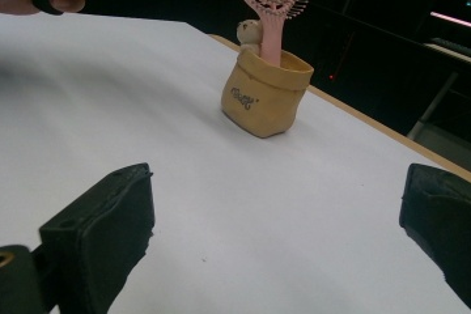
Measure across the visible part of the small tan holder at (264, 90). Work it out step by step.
Real size ≈ 7.6 cm
Opposite edges: (230, 76), (298, 105)
Size in the image = √((298 - 230)² + (105 - 76)²) = 74 px
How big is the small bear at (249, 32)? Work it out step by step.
Real size ≈ 2.6 cm
Opposite edges: (249, 20), (249, 49)
Size in the image = 49 - 20 = 29 px
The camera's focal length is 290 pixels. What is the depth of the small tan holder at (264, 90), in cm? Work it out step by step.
Distance = focal length × real size / size in the image = 290 × 7.6 / 74 = 29.8 cm
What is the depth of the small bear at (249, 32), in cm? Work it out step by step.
Distance = focal length × real size / size in the image = 290 × 2.6 / 29 = 26.0 cm
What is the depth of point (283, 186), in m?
0.24
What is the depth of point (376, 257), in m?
0.21
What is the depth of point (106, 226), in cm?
6.3
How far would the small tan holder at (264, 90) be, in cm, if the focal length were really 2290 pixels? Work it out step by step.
Distance = focal length × real size / size in the image = 2290 × 7.6 / 74 = 235.2 cm
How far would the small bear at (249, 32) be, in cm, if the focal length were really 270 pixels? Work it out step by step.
Distance = focal length × real size / size in the image = 270 × 2.6 / 29 = 24.2 cm
